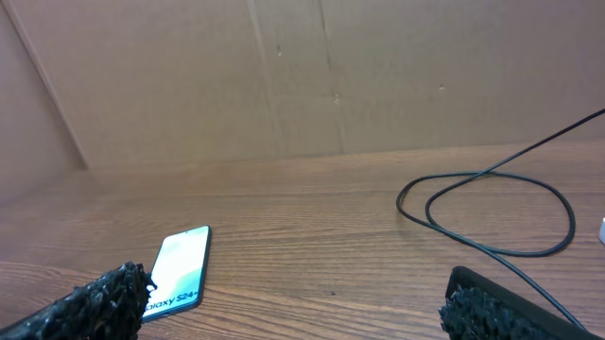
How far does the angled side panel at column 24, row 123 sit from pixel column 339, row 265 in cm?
102.6 centimetres
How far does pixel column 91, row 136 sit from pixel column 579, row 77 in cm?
114.6 centimetres
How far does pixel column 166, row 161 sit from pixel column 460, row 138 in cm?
72.4 centimetres
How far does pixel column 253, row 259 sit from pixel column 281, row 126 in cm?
35.1 centimetres
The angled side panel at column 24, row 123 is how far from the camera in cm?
88.1 centimetres
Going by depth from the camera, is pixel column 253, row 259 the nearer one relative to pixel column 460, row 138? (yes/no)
yes
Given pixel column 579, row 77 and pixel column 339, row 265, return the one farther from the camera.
pixel column 579, row 77
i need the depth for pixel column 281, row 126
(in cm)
68.0 centimetres
